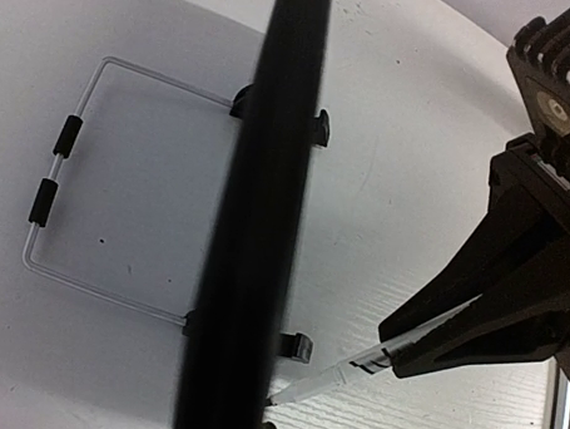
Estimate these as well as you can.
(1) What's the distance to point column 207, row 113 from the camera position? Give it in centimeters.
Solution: approx. 29.6 cm
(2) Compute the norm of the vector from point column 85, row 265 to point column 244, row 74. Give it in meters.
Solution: approx. 0.190 m
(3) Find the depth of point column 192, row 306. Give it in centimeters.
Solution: approx. 23.9 cm
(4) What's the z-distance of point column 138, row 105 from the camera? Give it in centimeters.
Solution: approx. 27.8 cm
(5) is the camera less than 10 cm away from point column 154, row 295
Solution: no
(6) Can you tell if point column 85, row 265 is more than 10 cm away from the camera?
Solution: yes
